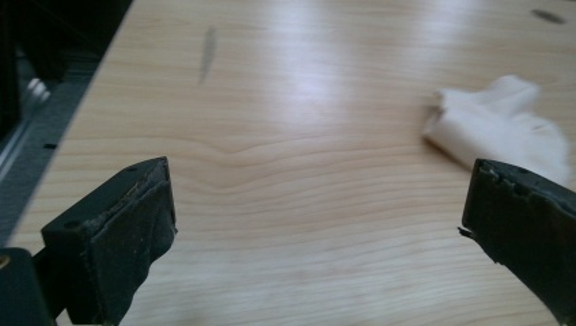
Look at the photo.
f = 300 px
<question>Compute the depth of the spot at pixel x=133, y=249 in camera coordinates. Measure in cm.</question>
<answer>About 6.9 cm.</answer>
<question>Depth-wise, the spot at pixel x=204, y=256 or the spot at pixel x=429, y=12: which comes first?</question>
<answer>The spot at pixel x=204, y=256.</answer>
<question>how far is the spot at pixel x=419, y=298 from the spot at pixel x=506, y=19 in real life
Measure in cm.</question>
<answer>About 43.5 cm.</answer>
